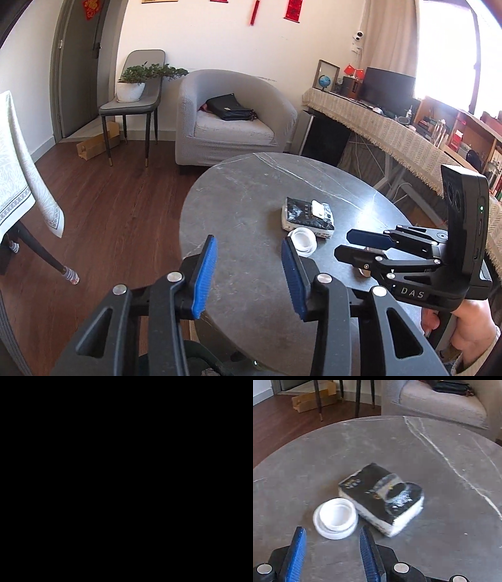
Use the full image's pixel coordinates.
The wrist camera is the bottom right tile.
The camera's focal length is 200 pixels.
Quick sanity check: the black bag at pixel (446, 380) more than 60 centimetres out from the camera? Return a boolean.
true
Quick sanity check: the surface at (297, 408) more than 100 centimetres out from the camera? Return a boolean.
true
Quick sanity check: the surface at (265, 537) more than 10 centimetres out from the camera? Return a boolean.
true
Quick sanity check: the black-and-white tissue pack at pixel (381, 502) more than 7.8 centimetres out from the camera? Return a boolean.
true
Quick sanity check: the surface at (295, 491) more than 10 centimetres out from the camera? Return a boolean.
true
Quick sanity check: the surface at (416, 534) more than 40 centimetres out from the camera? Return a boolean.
false
